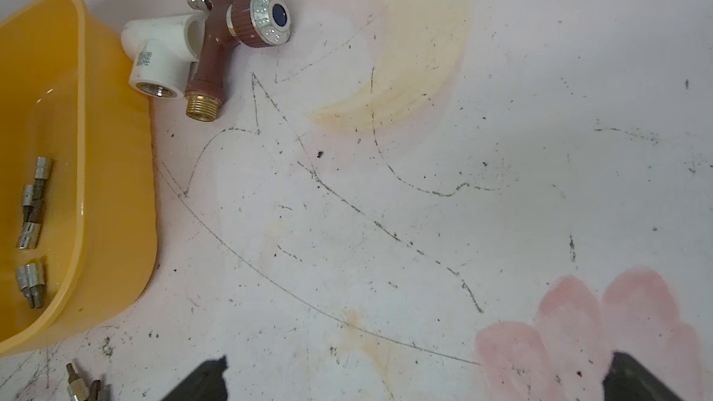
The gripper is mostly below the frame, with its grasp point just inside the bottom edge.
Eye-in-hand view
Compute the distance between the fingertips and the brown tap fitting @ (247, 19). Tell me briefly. Approximately 26.0 cm.
